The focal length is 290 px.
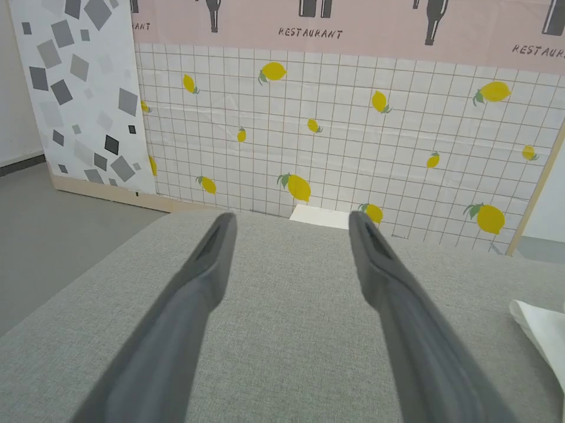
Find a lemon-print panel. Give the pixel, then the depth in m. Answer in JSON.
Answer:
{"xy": [347, 136], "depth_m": 0.883}

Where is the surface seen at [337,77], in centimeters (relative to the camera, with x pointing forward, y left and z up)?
(81.8, -15.7, 38.5)

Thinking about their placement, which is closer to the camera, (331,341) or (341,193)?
(331,341)

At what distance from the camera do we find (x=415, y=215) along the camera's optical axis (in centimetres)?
94.0

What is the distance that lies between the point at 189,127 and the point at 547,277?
1.000 metres

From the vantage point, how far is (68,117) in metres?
1.117

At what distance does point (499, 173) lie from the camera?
2.679 feet

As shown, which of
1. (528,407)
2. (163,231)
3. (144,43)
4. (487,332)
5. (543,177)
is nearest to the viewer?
(528,407)

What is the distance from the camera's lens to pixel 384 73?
78.4cm

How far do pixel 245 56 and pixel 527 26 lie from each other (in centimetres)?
73.3

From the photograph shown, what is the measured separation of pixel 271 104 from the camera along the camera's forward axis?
89.9 cm

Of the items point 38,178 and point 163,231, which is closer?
point 163,231

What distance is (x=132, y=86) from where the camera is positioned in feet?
3.233

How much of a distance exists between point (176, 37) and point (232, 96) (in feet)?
0.814

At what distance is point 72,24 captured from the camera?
0.936m

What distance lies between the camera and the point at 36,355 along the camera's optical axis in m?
0.236

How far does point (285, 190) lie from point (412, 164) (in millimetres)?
417

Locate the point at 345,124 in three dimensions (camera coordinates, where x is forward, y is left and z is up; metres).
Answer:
(0.870, -0.190, 0.264)
